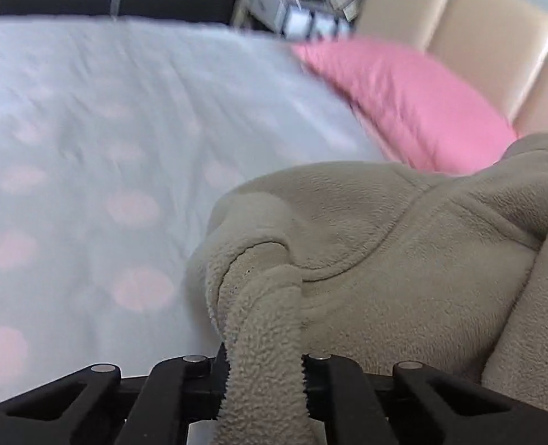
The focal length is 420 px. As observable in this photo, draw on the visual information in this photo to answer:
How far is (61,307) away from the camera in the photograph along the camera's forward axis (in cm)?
40.6

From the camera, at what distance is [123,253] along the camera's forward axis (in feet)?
1.63

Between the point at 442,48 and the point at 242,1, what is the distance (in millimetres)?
1283

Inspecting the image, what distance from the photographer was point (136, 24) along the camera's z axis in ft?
4.05

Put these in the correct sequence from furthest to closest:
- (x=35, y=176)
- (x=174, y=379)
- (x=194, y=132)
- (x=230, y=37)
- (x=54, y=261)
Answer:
1. (x=230, y=37)
2. (x=194, y=132)
3. (x=35, y=176)
4. (x=54, y=261)
5. (x=174, y=379)

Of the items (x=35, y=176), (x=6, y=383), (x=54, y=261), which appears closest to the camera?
(x=6, y=383)

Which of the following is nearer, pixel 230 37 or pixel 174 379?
pixel 174 379

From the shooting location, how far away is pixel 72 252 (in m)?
0.47

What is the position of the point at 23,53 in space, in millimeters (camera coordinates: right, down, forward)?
(-637, -442, 869)

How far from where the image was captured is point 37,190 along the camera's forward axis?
531 mm

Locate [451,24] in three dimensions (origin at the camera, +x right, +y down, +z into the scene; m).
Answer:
(0.615, -0.686, 1.230)

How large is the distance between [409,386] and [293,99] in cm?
103.1

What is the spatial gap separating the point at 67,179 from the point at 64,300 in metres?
0.23

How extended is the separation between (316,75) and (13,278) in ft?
3.61

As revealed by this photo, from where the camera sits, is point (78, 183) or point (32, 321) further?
point (78, 183)

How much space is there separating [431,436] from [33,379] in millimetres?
387

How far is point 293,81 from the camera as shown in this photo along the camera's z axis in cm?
116.6

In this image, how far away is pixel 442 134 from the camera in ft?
2.99

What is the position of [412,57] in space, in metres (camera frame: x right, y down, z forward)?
(0.397, -0.474, 1.083)

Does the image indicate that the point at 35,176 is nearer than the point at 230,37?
Yes

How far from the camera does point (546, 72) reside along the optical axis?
945mm

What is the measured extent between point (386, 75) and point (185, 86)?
1.718 feet

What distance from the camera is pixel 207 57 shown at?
1125 mm
